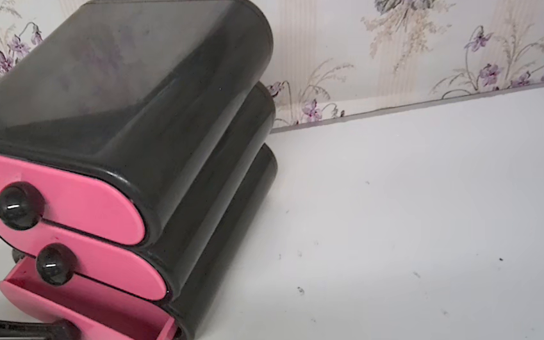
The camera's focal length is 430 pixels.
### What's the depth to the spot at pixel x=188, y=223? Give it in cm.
Roughly 29.8 cm.

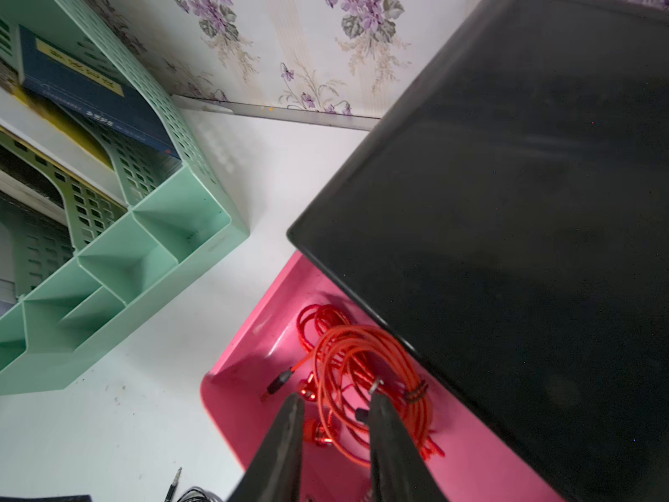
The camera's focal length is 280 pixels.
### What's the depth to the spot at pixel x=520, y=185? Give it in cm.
Roughly 12.3 cm.

